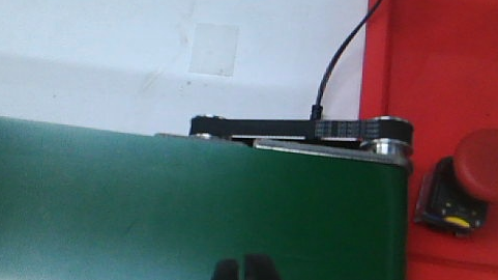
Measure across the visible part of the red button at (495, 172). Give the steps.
Actual span ≈ 3.6 cm
Edge pixels: (495, 130), (495, 202)
Span in the image = 202 - 130 = 72 px
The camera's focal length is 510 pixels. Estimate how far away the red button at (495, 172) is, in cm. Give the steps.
Depth = focal length * actual span / span in the image = 510 * 3.6 / 72 = 25.5 cm
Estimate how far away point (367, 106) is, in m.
0.304
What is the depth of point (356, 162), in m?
0.249
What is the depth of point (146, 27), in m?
0.361
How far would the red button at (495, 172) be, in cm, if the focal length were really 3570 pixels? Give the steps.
Depth = focal length * actual span / span in the image = 3570 * 3.6 / 72 = 178.5 cm
